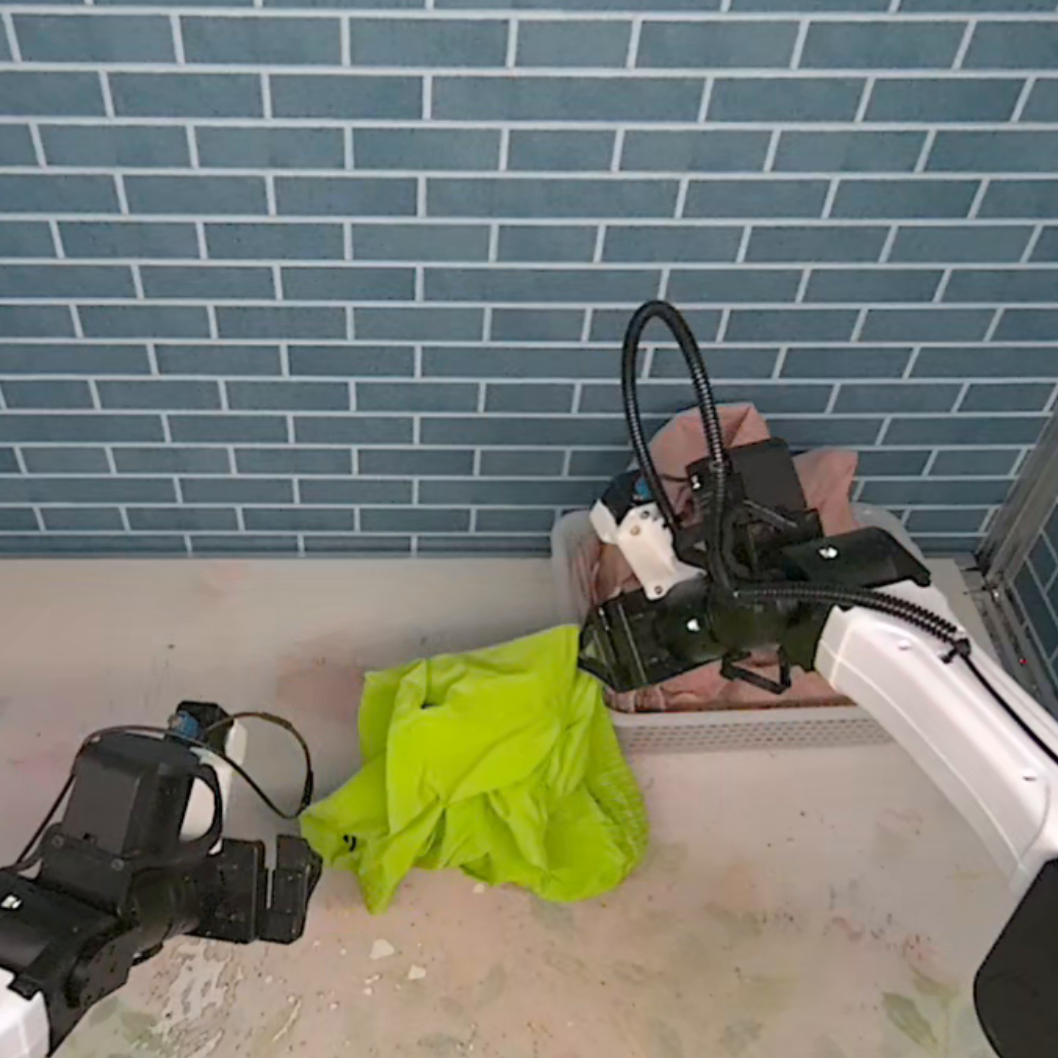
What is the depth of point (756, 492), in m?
0.706
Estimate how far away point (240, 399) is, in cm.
113.1
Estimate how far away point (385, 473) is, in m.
1.208
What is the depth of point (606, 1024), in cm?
91.7
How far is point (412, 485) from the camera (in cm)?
121.5
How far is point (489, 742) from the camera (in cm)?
83.2
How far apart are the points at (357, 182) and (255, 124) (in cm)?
9.3
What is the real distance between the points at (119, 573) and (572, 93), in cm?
66.7
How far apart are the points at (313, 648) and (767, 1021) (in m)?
0.553
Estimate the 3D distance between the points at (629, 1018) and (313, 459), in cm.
61.8
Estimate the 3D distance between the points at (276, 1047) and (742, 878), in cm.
42.2
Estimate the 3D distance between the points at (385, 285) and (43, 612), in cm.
50.7
